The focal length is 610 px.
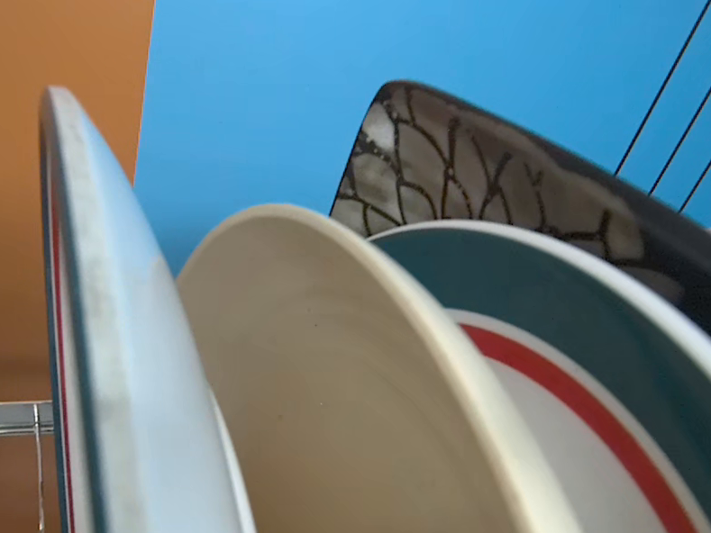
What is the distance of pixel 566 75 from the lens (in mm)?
412

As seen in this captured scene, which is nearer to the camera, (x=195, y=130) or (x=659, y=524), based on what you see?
(x=659, y=524)

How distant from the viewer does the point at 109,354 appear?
64 mm

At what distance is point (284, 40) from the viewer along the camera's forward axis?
1.118ft

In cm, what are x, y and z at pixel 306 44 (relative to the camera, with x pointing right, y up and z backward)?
(-3.0, 11.1, -34.6)

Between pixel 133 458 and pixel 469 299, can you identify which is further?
pixel 469 299

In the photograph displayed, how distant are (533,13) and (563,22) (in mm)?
22

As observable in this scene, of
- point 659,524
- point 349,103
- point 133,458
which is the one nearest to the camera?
point 133,458

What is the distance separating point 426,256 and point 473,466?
0.289 ft

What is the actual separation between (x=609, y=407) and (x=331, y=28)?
0.915ft

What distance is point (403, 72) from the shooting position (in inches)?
14.72

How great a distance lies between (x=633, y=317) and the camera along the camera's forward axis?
0.107 metres

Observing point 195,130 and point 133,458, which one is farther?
point 195,130

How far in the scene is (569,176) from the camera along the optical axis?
0.124 m

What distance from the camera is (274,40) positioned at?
0.339 meters

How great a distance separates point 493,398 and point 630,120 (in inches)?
16.60

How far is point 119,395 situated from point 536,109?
15.46 inches

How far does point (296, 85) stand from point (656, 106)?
0.244m

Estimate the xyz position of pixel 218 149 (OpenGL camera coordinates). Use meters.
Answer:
(-0.082, 0.063, -0.354)

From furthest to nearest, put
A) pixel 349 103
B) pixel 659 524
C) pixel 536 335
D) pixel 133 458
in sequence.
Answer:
pixel 349 103, pixel 536 335, pixel 659 524, pixel 133 458

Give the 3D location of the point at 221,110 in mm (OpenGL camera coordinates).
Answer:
(-78, 81, -345)

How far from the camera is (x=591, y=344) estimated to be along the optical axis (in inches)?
4.61

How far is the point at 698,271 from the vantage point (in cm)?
10.3
